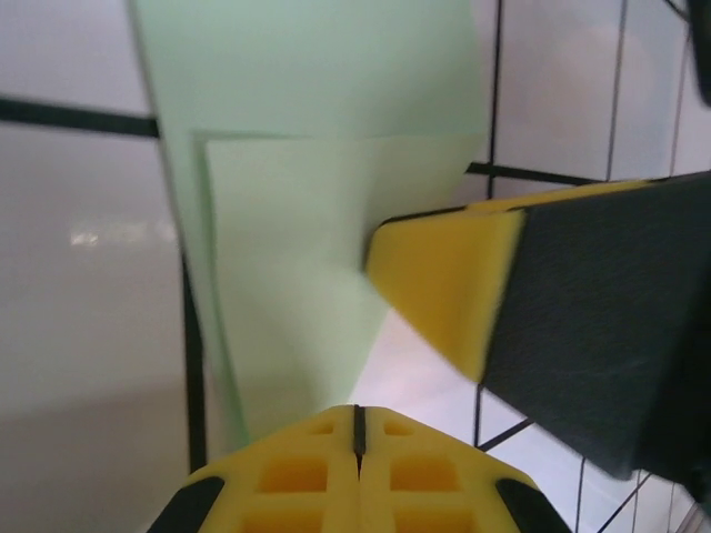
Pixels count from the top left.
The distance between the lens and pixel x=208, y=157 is 0.084 m.
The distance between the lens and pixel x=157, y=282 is 0.081 m.
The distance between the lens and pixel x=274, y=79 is 0.091 m.
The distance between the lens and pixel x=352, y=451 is 0.072 m.
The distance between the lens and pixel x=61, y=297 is 0.071 m.
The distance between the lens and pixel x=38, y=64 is 0.066 m.
